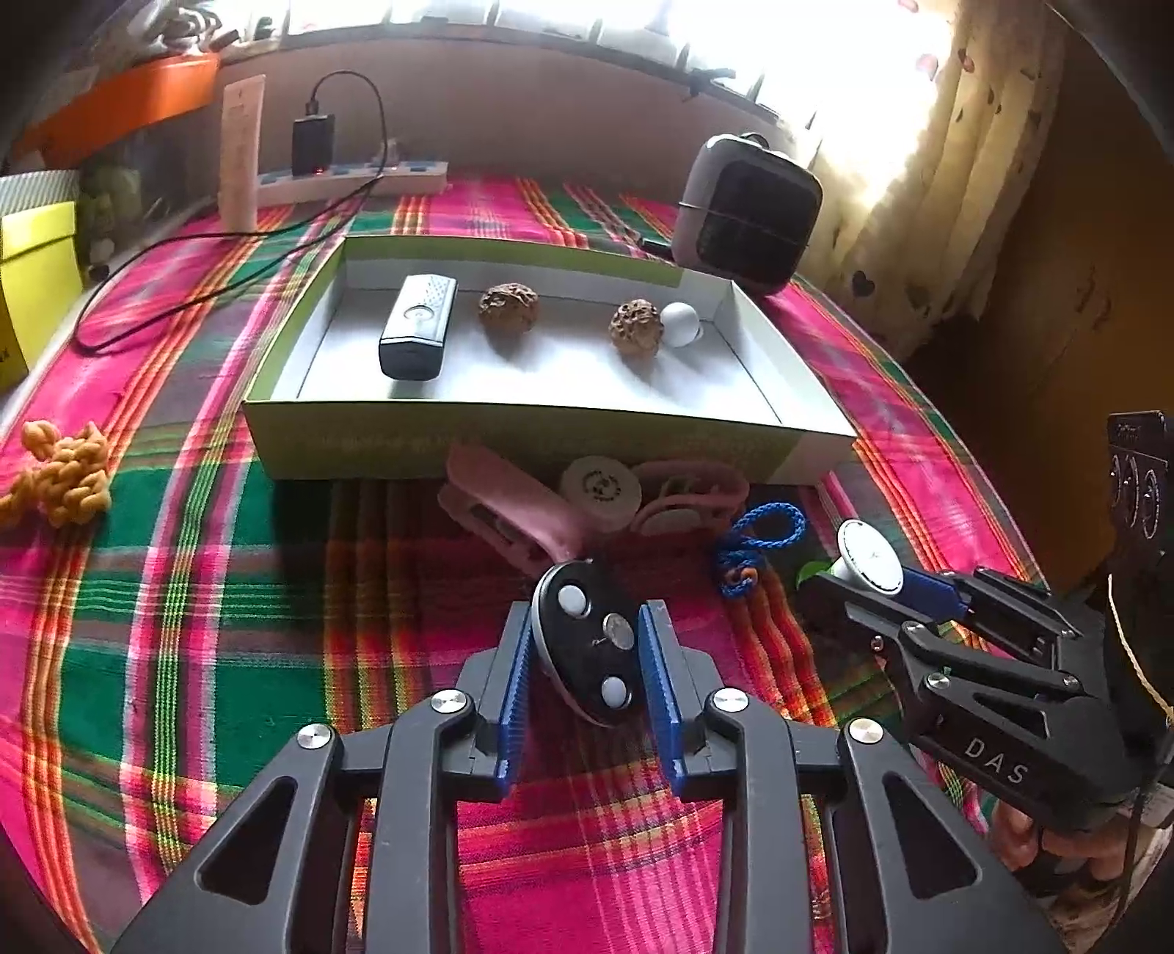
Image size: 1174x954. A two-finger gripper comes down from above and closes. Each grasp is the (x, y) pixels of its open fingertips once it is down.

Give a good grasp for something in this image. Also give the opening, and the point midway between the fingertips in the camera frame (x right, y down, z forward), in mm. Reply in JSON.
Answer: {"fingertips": [[695, 521], [777, 602]], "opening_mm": 42, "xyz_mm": [53, 22, 152]}

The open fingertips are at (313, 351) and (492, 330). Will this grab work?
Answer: No

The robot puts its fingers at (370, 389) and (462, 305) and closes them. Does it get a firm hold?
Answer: Yes

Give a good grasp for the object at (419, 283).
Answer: [[371, 338], [472, 343]]

